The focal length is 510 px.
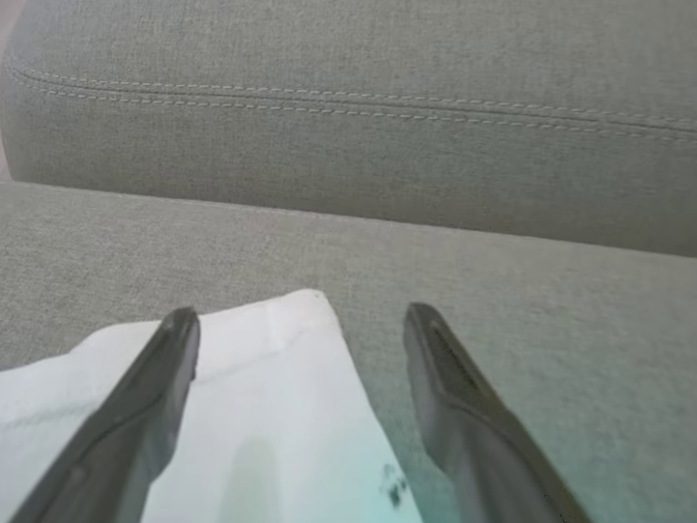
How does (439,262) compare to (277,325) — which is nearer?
(277,325)

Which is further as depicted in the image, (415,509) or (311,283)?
(311,283)

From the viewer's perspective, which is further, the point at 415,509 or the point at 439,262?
the point at 439,262

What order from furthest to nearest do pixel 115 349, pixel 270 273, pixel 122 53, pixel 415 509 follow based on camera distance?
pixel 122 53 > pixel 270 273 > pixel 115 349 > pixel 415 509

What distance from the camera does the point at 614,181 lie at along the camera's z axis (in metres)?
0.262

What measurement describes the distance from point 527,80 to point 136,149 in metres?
0.209

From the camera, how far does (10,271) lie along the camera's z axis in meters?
0.154

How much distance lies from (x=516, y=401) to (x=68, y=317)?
12.6cm

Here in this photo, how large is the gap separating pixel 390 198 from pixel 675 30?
0.155 meters

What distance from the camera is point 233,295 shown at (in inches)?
5.92

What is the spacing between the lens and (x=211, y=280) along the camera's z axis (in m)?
0.155

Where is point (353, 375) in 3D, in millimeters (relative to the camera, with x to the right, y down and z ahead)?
(1, 30, 135)

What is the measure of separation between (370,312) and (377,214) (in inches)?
5.51

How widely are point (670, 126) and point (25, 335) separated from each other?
0.917 feet

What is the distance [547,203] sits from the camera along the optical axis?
270mm

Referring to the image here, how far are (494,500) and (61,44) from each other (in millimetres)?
325

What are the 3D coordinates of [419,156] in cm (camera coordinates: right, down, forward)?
(3.6, -5.3, 26.7)

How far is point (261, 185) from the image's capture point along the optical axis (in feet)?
0.934

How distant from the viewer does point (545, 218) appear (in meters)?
0.273

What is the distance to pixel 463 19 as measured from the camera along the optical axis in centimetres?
26.5

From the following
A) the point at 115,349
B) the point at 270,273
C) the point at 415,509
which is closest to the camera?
the point at 415,509

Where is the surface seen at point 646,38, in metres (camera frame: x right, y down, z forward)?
(0.141, -0.106, 0.258)

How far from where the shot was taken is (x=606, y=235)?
273 millimetres
